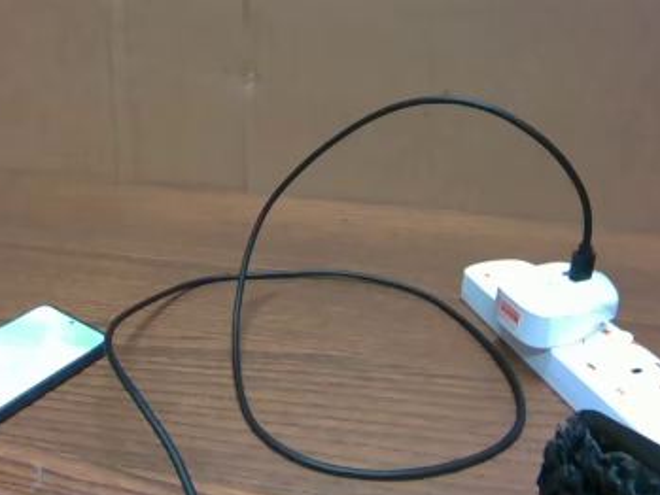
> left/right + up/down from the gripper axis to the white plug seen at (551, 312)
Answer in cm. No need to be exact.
right by 17, down by 13
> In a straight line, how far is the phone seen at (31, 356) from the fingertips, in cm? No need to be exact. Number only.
34
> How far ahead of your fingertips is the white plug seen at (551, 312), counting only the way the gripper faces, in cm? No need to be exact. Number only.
24
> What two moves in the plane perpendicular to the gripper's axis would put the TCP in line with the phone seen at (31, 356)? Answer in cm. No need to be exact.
left by 15, down by 18
